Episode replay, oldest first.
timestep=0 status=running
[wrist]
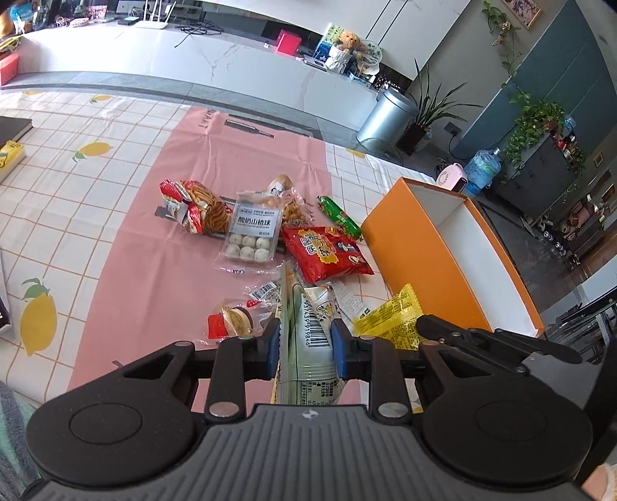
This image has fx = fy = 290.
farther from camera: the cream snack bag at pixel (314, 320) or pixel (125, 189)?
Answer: pixel (125, 189)
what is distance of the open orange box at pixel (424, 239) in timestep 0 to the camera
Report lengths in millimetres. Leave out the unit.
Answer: 349
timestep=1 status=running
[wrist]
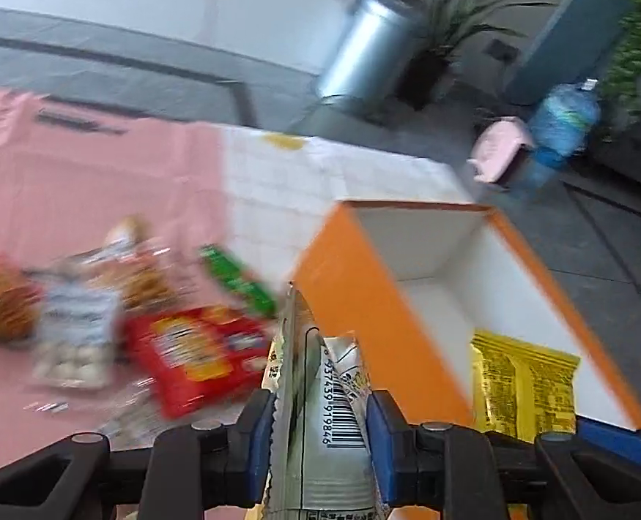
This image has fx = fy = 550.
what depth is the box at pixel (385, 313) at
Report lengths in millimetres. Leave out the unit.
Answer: 376
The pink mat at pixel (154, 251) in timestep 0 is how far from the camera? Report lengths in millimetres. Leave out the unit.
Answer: 283
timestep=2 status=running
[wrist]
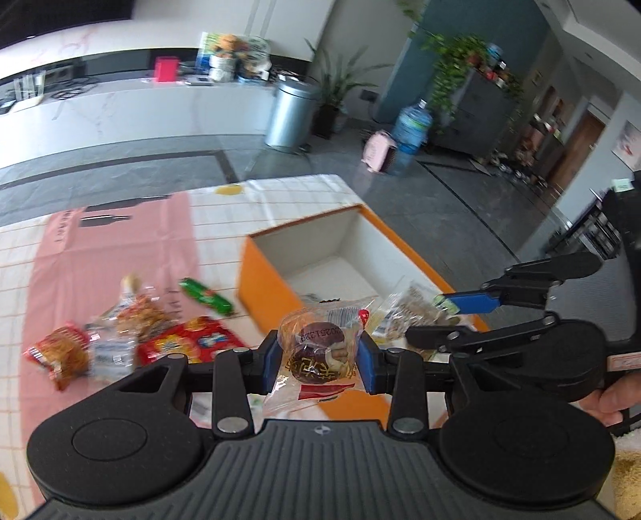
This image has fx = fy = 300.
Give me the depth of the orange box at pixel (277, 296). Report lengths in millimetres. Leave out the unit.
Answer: 317
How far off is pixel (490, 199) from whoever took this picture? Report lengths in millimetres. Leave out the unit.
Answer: 2327
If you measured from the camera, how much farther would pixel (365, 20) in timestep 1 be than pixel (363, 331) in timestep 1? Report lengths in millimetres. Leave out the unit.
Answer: 1211
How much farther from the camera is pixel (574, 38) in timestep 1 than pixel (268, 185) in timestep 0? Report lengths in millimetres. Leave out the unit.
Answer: 1848
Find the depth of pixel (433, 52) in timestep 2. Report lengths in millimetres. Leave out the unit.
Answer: 1873
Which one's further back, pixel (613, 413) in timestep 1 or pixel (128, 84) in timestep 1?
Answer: pixel (128, 84) in timestep 1
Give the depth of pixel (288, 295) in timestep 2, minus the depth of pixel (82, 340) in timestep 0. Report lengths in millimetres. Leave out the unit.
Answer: 102
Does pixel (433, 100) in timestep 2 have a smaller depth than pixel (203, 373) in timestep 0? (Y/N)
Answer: N
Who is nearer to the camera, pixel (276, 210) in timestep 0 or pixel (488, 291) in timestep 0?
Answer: pixel (276, 210) in timestep 0
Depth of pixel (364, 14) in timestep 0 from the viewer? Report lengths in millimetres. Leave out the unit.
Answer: 1291
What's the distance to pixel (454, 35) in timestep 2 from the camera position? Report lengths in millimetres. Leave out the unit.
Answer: 1751
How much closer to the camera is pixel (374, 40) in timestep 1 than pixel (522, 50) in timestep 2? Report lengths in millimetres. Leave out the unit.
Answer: 426
